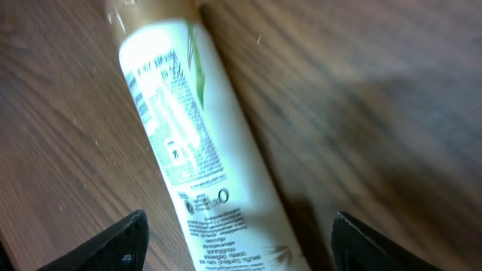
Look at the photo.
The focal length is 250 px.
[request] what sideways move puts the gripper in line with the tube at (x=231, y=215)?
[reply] 0.3 centimeters to the left
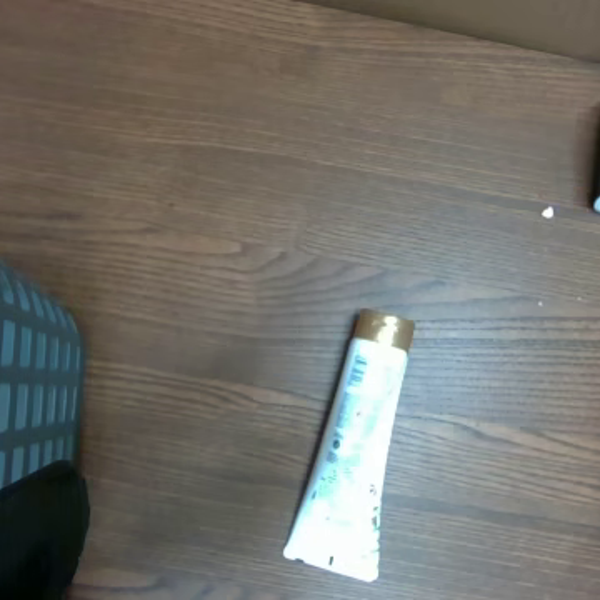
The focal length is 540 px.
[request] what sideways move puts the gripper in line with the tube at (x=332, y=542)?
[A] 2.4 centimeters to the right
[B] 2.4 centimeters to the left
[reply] B
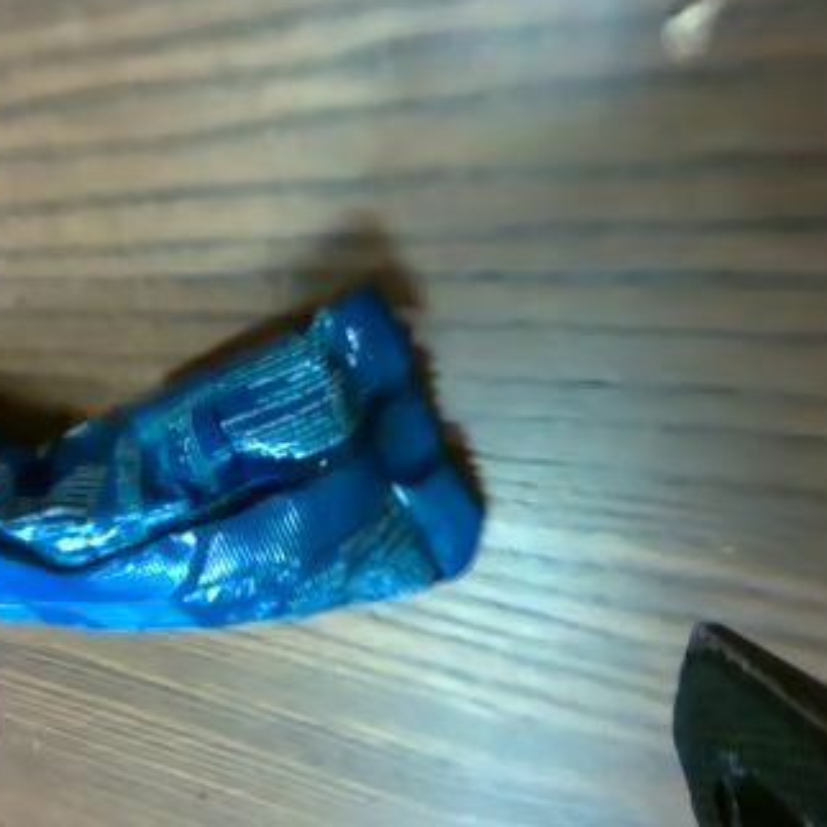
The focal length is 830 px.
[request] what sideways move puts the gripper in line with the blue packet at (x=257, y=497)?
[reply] 1.2 centimeters to the left
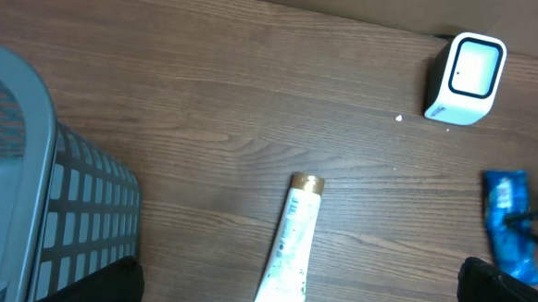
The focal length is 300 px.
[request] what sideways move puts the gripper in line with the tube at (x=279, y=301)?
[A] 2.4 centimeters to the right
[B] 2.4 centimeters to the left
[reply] B
